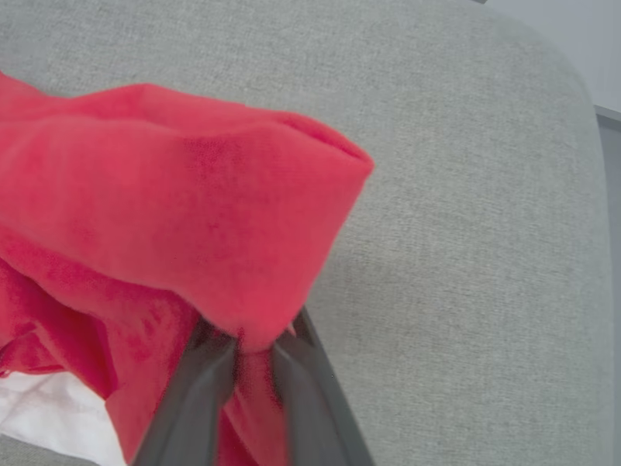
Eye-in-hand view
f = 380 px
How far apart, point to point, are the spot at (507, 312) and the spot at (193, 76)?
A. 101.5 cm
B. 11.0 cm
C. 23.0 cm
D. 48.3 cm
C. 23.0 cm
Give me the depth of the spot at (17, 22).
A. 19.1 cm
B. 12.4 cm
A. 19.1 cm
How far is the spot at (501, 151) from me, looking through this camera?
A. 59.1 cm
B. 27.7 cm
B. 27.7 cm
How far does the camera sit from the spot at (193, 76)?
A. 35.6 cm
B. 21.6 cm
B. 21.6 cm
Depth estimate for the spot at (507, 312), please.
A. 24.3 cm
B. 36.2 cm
A. 24.3 cm
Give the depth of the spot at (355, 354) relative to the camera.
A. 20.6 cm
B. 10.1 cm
A. 20.6 cm
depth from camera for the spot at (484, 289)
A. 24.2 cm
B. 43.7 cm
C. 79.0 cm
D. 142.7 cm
A. 24.2 cm
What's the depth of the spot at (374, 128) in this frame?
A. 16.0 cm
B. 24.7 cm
B. 24.7 cm
